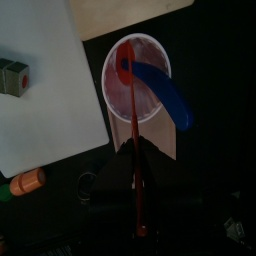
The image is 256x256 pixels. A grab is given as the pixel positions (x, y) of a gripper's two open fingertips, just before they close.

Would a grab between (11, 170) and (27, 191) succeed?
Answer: Yes

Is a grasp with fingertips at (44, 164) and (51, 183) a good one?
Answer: No

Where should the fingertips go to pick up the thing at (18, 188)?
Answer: [[20, 164], [31, 192]]

